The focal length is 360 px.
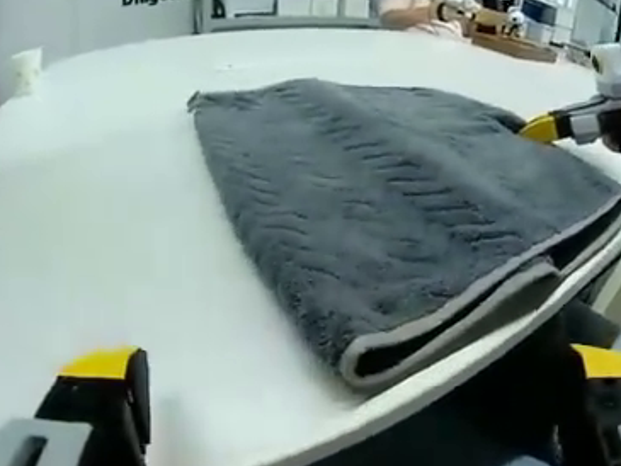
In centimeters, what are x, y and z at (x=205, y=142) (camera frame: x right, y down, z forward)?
(-9.6, -7.9, 30.4)

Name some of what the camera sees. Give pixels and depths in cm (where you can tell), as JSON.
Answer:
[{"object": "grey towel", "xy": [380, 204], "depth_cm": 21.1}, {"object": "white cup", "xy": [26, 68]}, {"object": "white table", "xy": [56, 230], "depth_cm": 21.0}]

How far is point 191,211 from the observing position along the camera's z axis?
0.235 meters

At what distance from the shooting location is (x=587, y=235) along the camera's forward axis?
20.1cm

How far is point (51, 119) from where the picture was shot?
15.21 inches

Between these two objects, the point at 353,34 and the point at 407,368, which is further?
the point at 353,34

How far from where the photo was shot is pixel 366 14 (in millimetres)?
2492

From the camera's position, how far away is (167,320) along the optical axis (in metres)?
0.163

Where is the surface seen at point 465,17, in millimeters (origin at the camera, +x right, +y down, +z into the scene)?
(668, -945, 1268)

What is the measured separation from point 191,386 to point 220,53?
0.737 m

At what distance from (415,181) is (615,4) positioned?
2.357m

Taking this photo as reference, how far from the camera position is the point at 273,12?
7.163ft

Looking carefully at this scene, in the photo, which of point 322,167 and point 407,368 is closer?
point 407,368

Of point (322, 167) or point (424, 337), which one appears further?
point (322, 167)

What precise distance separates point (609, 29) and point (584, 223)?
226.2 cm

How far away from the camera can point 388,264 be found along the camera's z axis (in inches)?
6.64

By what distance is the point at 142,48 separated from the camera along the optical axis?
84.1 cm

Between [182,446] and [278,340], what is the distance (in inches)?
2.58
